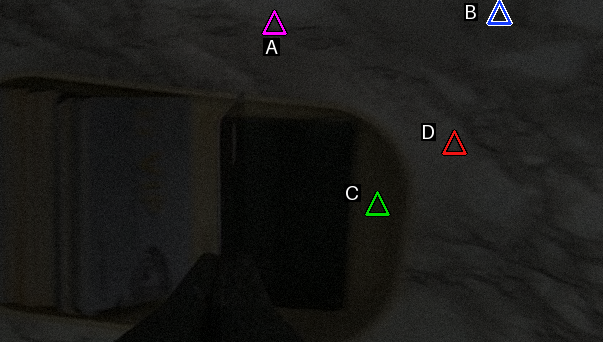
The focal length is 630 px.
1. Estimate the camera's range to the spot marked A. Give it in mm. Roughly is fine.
The camera is separated from the spot marked A by 285 millimeters.
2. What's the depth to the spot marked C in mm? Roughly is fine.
The camera sees the spot marked C at a depth of 282 millimeters.
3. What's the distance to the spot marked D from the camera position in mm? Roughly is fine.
Seen from the camera, the spot marked D lies at a depth of 291 millimeters.
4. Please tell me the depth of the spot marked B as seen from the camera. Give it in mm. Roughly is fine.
As far as I can tell, the spot marked B is 287 millimeters from the camera.
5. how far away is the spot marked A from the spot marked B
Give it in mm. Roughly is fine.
The 3D distance between the spot marked B and the spot marked A comes to 100 millimeters.
